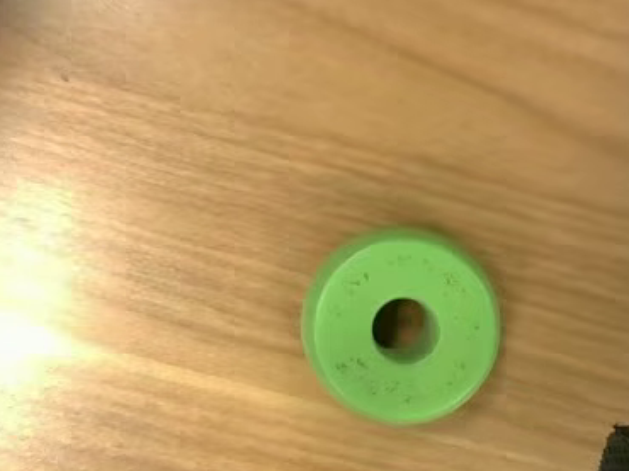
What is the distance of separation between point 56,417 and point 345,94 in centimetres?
12.9

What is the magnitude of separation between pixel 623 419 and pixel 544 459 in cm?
2.5

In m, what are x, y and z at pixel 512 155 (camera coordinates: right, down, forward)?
(0.057, -0.023, 0.193)

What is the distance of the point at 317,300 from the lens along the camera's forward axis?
176mm

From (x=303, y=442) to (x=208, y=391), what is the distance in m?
0.032

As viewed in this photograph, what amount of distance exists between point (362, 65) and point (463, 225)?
2.15 inches

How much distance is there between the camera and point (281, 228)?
0.635 ft

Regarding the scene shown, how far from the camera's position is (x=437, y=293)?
0.174 m

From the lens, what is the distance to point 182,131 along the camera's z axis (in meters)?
0.192

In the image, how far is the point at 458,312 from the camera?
174mm

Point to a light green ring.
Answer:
[340, 322]

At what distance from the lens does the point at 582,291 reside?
0.195 metres

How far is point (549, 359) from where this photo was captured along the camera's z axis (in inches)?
7.69

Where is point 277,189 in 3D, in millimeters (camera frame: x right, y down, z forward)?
(-11, -14, 193)

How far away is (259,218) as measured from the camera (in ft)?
0.634
